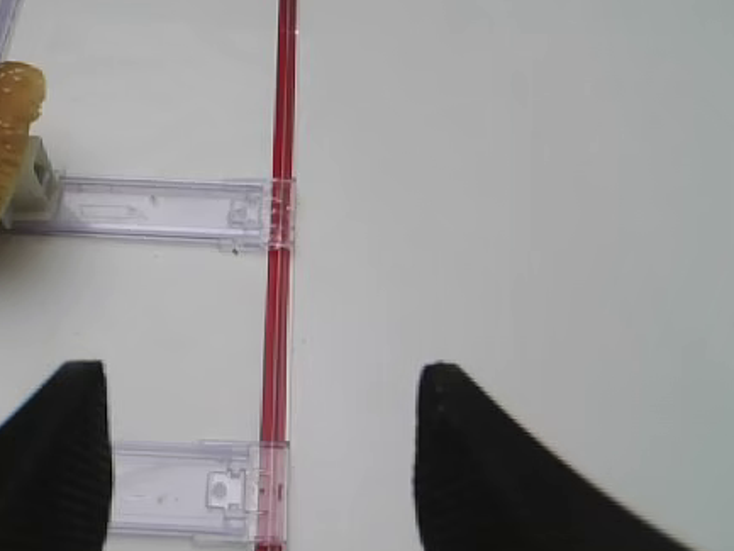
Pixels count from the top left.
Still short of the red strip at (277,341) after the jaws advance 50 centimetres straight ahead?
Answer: No.
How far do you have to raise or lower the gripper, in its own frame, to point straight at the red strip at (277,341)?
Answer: 12.0 centimetres down.
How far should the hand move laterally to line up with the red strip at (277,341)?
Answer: 0.7 centimetres to the right.
